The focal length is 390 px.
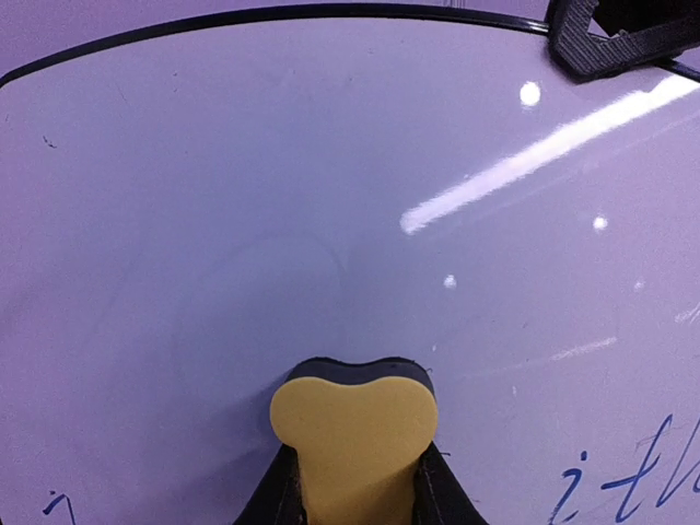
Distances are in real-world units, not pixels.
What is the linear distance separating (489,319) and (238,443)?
82mm

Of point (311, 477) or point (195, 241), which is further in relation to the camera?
point (195, 241)

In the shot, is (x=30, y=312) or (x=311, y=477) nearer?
(x=311, y=477)

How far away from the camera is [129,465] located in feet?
0.358

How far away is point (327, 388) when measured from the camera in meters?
0.083

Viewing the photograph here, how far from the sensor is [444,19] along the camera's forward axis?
4.10 inches

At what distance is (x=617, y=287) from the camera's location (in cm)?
9.6

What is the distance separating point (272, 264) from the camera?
0.348 ft

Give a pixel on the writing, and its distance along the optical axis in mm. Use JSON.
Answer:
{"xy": [629, 481], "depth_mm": 93}

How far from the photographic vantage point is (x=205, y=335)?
0.352 feet

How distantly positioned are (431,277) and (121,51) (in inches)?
5.52

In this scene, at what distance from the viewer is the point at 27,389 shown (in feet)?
0.375

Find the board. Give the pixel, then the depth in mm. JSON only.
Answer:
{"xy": [273, 163], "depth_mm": 108}

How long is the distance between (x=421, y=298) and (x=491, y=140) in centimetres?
4.9

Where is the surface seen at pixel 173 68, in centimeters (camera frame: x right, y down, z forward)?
(-6.2, -6.8, 11.3)

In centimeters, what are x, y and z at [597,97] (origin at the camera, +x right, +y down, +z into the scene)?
(7.9, -5.3, 9.9)

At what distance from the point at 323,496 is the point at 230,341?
50 millimetres

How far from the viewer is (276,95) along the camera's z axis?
10.9 cm
